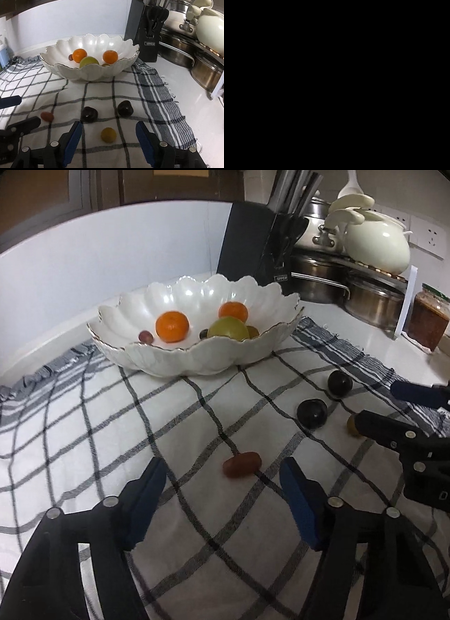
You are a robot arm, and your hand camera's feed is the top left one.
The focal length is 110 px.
What gripper opening do I need for the small yellow fruit seen at column 108, row 134? approximately 2cm
Which of the black knife block seen at column 145, row 36 and the checked cloth seen at column 25, row 85 is at the greater distance from the camera? the black knife block
How far is the checked cloth seen at column 25, row 85 located from the small yellow fruit seen at column 108, row 134? approximately 28cm
